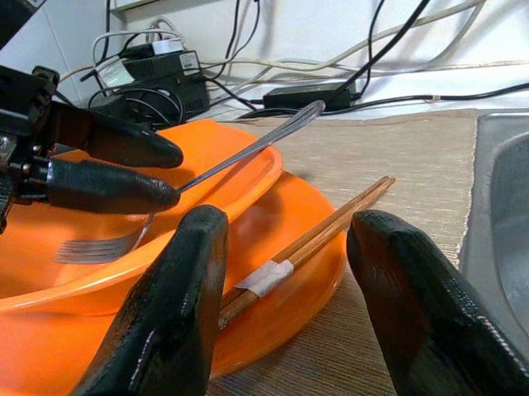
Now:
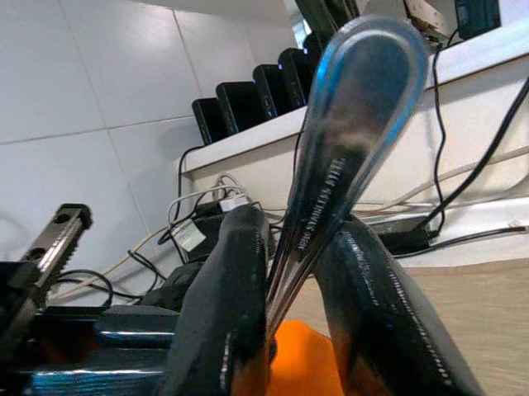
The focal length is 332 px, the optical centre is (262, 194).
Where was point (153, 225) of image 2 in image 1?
[74, 61]
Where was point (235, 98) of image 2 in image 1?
out of view
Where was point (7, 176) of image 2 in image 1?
out of view
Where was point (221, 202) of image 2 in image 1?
[154, 43]
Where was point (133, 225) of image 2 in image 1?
[51, 59]
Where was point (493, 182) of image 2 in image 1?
[418, 52]
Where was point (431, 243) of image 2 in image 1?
[352, 104]
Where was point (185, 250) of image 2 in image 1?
[110, 89]
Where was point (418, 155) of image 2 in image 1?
[360, 14]
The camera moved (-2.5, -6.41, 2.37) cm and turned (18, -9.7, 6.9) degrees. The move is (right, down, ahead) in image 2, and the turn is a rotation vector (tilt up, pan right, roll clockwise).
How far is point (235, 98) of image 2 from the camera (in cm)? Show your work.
In image 1: out of view, so can't triangulate
Estimated depth ≈ 69.7 cm
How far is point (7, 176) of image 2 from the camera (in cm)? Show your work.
In image 1: out of view, so can't triangulate
Estimated depth ≈ 54.7 cm
